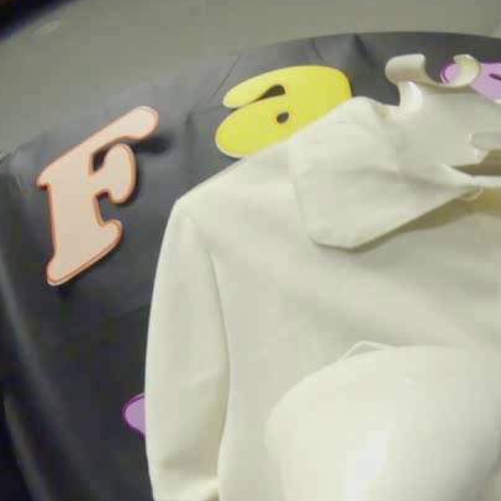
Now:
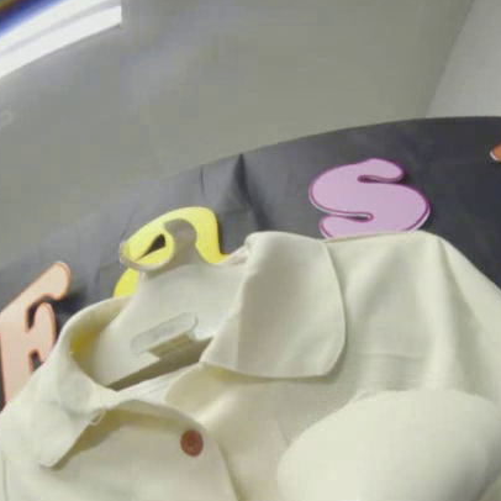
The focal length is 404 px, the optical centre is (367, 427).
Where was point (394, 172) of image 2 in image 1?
out of view
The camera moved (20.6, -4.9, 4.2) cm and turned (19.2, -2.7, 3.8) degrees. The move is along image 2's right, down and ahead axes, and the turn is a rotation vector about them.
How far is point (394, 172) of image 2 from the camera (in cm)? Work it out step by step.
Match in image 1: out of view, so can't triangulate
Estimated depth ≈ 57.5 cm
